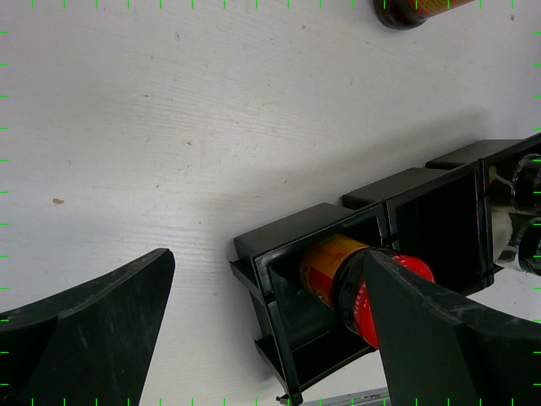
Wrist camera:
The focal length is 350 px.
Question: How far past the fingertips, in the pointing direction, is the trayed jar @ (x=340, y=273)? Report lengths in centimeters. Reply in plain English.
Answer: Ignoring sideways offset, the trayed jar @ (x=340, y=273) is ahead of the fingertips along the approach axis by 4.6cm.

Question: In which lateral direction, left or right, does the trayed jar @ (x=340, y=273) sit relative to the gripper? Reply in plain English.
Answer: In the photo, the trayed jar @ (x=340, y=273) is found to the right of the gripper.

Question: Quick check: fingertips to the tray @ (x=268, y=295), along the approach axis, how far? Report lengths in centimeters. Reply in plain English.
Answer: Along the gripper's pointing direction, the tray @ (x=268, y=295) lies ahead of the fingertips by 3.7cm.

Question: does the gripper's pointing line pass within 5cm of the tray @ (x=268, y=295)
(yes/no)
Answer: no

